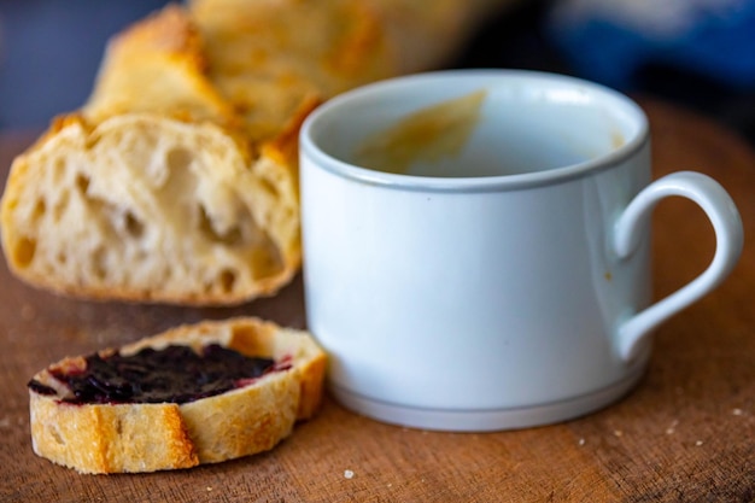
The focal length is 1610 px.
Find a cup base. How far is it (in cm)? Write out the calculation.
Pixel: (486, 414)
Opposite edges: (341, 404), (641, 378)
Size in pixels = √((641 − 341)² + (404 − 378)²) = 301 px
Actual size ≈ 7.3 cm
Depth = focal length × actual size ÷ size in pixels = 1610 × 7.3 ÷ 301 = 39.0 cm
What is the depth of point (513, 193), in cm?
36.9
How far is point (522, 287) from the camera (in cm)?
37.8
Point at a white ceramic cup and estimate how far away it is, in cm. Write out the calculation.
Pixel: (492, 251)
Opposite edges: (304, 284), (738, 215)
Size in pixels = √((738 − 304)² + (284 − 215)²) = 439 px
Actual size ≈ 10.5 cm
Depth = focal length × actual size ÷ size in pixels = 1610 × 10.5 ÷ 439 = 38.5 cm
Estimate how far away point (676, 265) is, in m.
0.474
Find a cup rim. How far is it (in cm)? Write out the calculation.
Pixel: (470, 180)
Opposite edges: (299, 141), (647, 134)
Size in pixels = √((647 − 299)² + (141 − 134)²) = 348 px
Actual size ≈ 8.1 cm
Depth = focal length × actual size ÷ size in pixels = 1610 × 8.1 ÷ 348 = 37.5 cm
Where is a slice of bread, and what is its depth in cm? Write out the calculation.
Pixel: (181, 421)
Opposite edges: (31, 438), (323, 373)
Size in pixels = √((323 − 31)² + (438 − 373)²) = 299 px
Actual size ≈ 7.0 cm
Depth = focal length × actual size ÷ size in pixels = 1610 × 7.0 ÷ 299 = 37.7 cm
